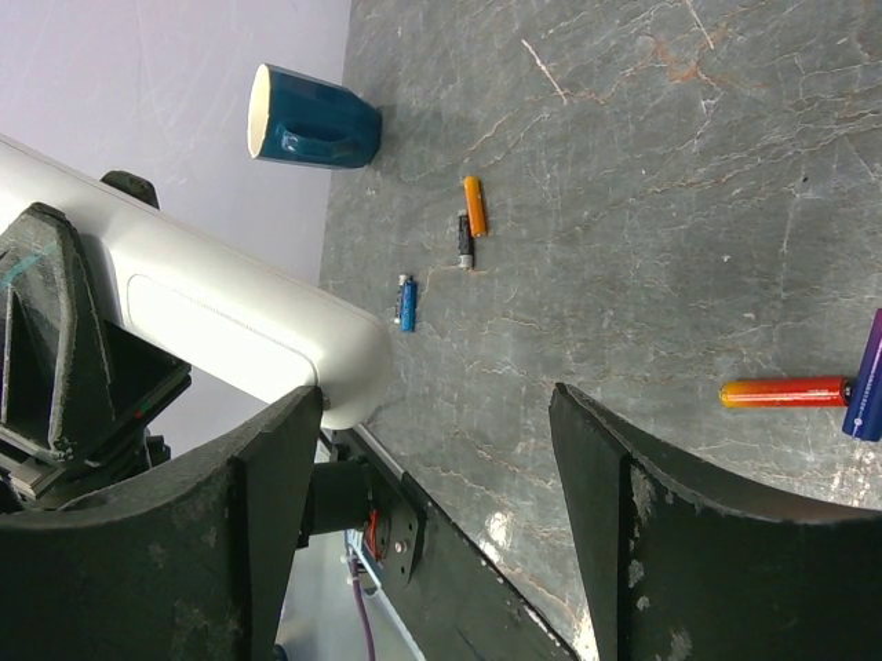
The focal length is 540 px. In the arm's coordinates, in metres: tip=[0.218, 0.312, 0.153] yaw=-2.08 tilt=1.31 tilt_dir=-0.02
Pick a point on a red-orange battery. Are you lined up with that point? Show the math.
Red-orange battery: at (819, 391)
Where the gripper would land if lowered vertically: (715, 397)
Gap right in the image ≈ 0.038 m
Gap up in the image ≈ 0.001 m
Image right, in the arm's axes = (cos(yaw), sin(yaw)) = (cos(-2.08), sin(-2.08)) = (-0.487, -0.873)
Image up, in the arm's axes = (-sin(yaw), cos(yaw)) = (0.873, -0.487)
Move = gap right · image right + gap up · image up = 0.038 · (-0.487, -0.873) + 0.001 · (0.873, -0.487) = (-0.018, -0.034) m
New position = tip + move = (0.218, 0.312) + (-0.018, -0.034) = (0.200, 0.278) m
Length of the move = √((-0.018)² + (-0.034)²) = 0.038 m
Lined up (within 0.02 m)? 0.038 ≥ 0.02, so no
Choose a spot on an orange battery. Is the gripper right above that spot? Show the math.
Orange battery: at (473, 185)
Where the gripper would land if lowered vertically: (715, 397)
Gap right in the image ≈ -0.163 m
Gap up in the image ≈ 0.149 m
Image right, in the arm's axes = (cos(yaw), sin(yaw)) = (cos(-2.08), sin(-2.08)) = (-0.487, -0.873)
Image up, in the arm's axes = (-sin(yaw), cos(yaw)) = (0.873, -0.487)
Move = gap right · image right + gap up · image up = -0.163 · (-0.487, -0.873) + 0.149 · (0.873, -0.487) = (0.209, 0.070) m
New position = tip + move = (0.218, 0.312) + (0.209, 0.070) = (0.427, 0.382) m
Length of the move = √(0.209² + 0.070²) = 0.220 m
Lined up (within 0.02 m)? 0.220 ≥ 0.02, so no
